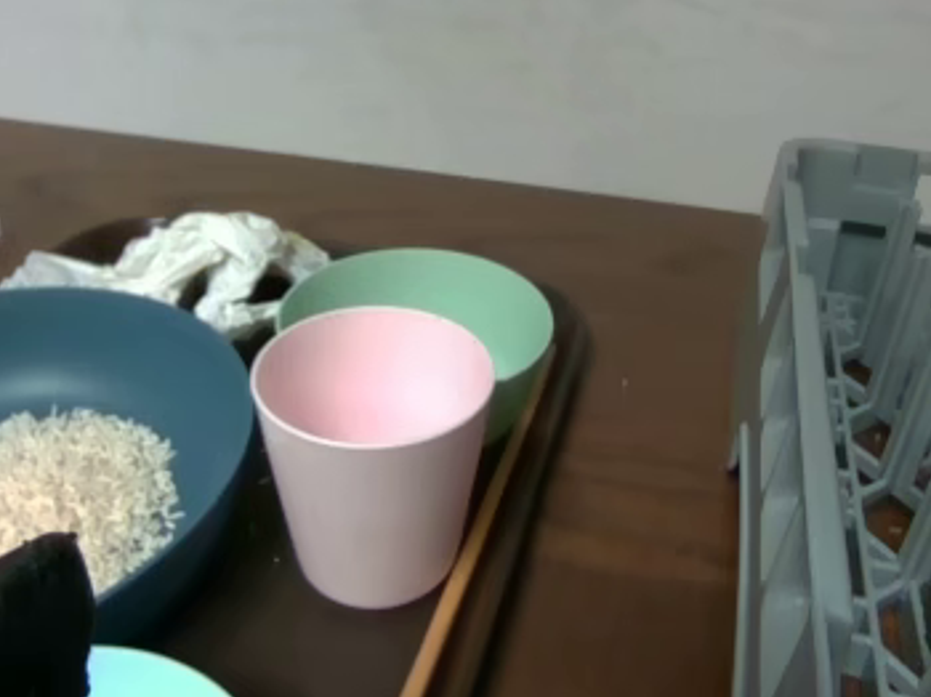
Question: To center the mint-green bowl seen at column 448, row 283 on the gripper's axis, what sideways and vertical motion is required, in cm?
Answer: Move the gripper 3 centimeters left and 10 centimeters down.

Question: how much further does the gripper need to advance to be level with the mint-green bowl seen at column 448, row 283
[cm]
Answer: The mint-green bowl seen at column 448, row 283 is 32 centimeters ahead.

